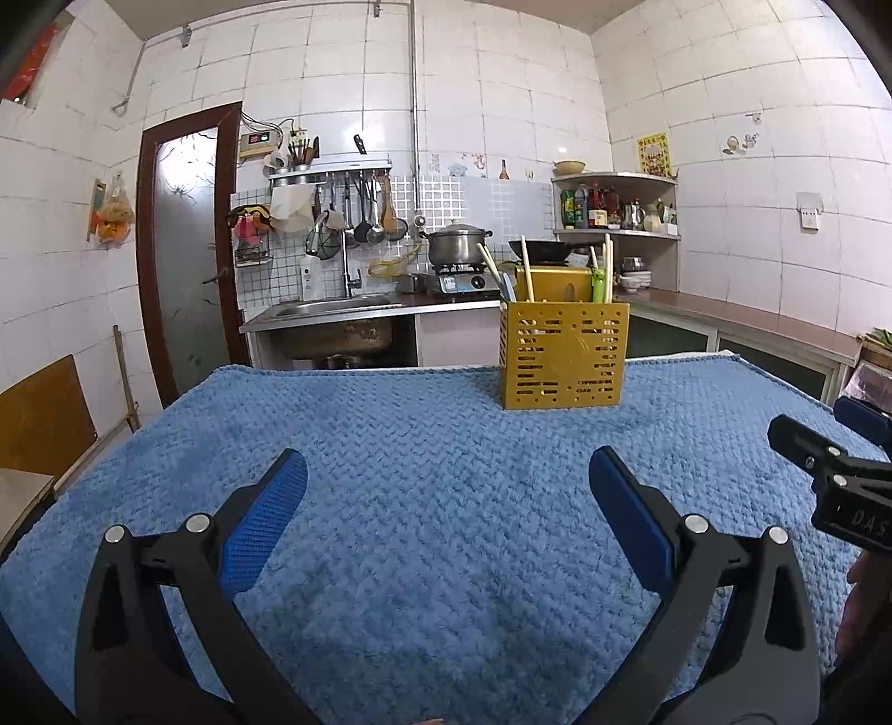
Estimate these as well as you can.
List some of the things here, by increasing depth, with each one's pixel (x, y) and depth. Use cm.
1. yellow plastic basket: [553, 354], 38.5 cm
2. gas stove: [463, 281], 127.1 cm
3. silver cooking pot: [454, 243], 134.5 cm
4. metal sink: [308, 308], 136.5 cm
5. brown framed door: [192, 318], 146.5 cm
6. black wok: [539, 251], 146.9 cm
7. hanging ladle: [377, 233], 148.4 cm
8. yellow bowl: [564, 167], 167.9 cm
9. glass bottle: [612, 202], 171.5 cm

